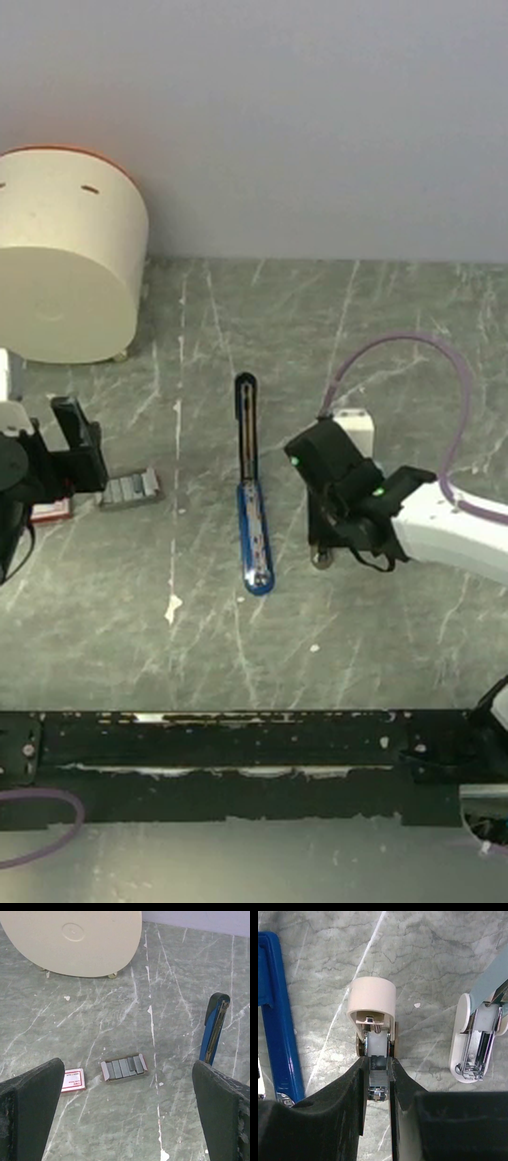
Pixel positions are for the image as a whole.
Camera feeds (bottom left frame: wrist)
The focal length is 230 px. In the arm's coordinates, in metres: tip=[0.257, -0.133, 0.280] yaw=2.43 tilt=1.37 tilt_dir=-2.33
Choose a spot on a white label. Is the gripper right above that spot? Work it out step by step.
White label: pixel (73, 1080)
Going straight down, the gripper lands at: (97, 1117)
Offset right in the image ~ -0.047 m
Offset up in the image ~ 0.056 m
Image right, in the arm's axes = (cos(yaw), sin(yaw)) = (cos(2.43), sin(2.43)) = (-0.757, 0.653)
Image up, in the arm's axes = (-sin(yaw), cos(yaw)) = (-0.653, -0.757)
Move = offset right * image right + offset up * image up = -0.047 * (-0.757, 0.653) + 0.056 * (-0.653, -0.757) = (-0.001, -0.073) m
Target = tip + move = (0.257, -0.133) + (-0.001, -0.073) = (0.256, -0.206) m
Distance to move = sqrt((-0.001)**2 + (-0.073)**2) = 0.073 m
Lined up (within 0.02 m)? 0.073 >= 0.02, so no
